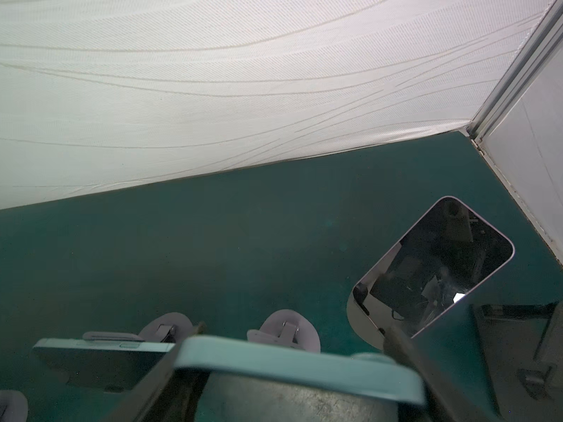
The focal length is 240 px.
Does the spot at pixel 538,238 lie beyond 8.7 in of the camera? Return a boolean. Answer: true
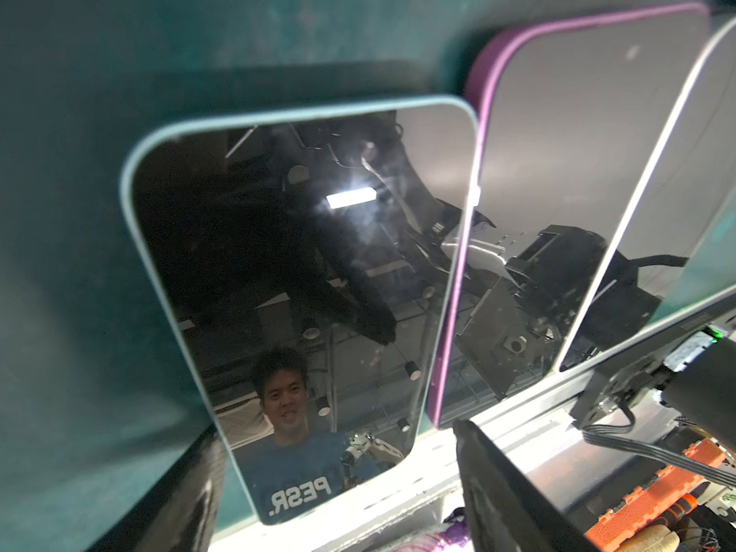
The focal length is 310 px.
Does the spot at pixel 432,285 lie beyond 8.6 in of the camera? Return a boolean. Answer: false
